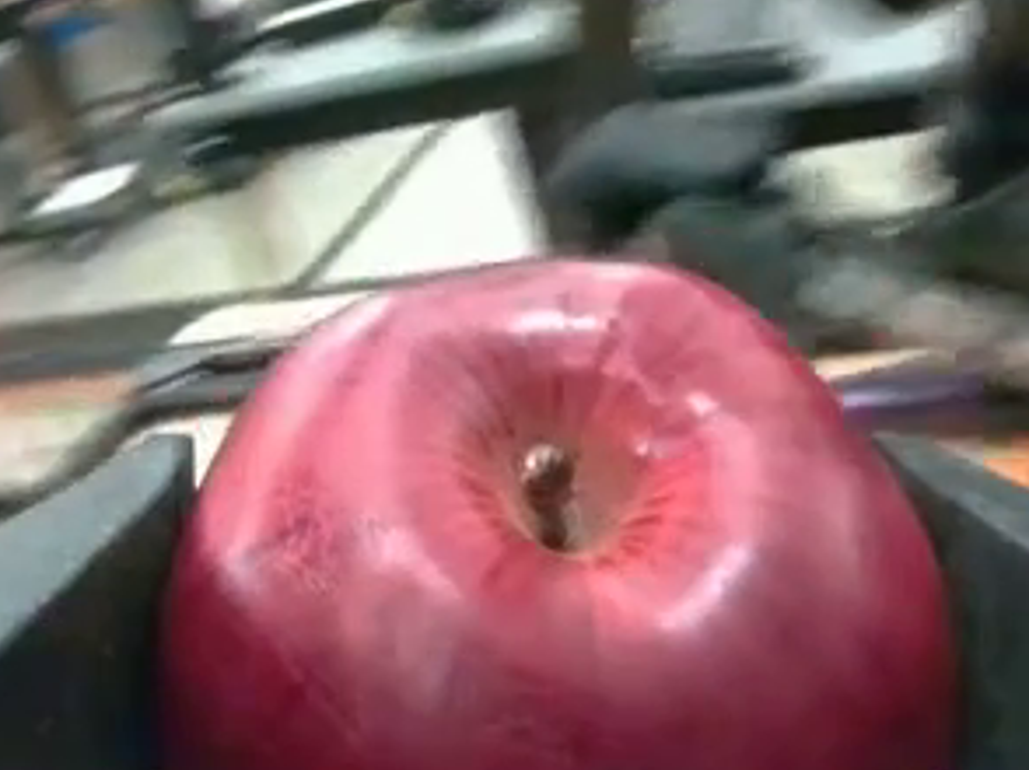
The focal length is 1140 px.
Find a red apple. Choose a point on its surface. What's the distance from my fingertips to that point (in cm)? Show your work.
Where the fingertips would meet: at (538, 486), depth: about 11.0 cm
Red apple: at (558, 645), depth: about 7.9 cm
Ahead = object depth - fingertip depth = 7.9 - 11.0 = -3.1 cm
Right of the fingertips: about -0.1 cm
Down from the fingertips: about 0.6 cm
Distance = sqrt(ahead^2 + right^2 + down^2) = sqrt((-3.1)^2 + (-0.1)^2 + 0.6^2) = 3.2 cm
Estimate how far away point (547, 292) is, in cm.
10.1
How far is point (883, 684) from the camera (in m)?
0.082
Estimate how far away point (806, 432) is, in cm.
9.3
